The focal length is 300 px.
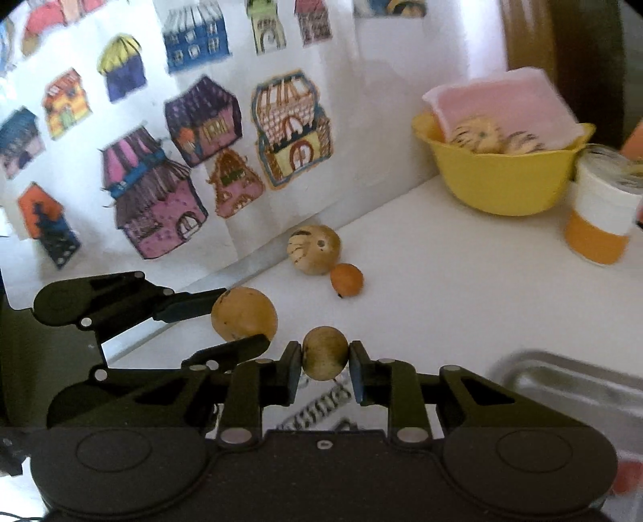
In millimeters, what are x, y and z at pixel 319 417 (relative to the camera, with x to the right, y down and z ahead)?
(-3, 97, 192)

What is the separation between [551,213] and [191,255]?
1.332 feet

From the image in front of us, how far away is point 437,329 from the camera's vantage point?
0.734ft

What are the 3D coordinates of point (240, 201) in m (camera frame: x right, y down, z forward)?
(-0.075, -0.067, 0.258)

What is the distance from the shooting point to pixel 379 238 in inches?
12.70

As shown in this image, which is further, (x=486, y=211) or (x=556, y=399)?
(x=486, y=211)

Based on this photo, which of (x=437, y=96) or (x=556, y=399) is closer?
(x=556, y=399)

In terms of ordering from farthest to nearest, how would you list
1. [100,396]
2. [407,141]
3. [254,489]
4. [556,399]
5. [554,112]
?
[407,141] → [554,112] → [556,399] → [100,396] → [254,489]

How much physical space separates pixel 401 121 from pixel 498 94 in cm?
12.8

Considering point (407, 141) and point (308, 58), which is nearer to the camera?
point (308, 58)

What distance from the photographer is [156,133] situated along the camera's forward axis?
0.614ft

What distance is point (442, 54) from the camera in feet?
1.003

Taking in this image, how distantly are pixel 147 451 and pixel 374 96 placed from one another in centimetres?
35.3

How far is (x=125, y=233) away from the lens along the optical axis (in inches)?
8.57

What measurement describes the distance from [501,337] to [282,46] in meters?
0.309

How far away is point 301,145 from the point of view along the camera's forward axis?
26.8 cm

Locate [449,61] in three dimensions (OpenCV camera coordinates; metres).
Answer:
(0.179, -0.305, 0.318)

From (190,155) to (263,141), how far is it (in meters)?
0.068

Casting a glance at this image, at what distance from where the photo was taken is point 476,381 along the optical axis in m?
0.077

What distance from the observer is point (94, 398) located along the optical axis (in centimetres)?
10.2

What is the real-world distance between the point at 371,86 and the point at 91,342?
13.48 inches

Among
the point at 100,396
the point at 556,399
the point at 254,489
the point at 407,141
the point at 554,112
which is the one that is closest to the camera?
the point at 254,489

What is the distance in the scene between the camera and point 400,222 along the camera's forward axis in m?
0.337
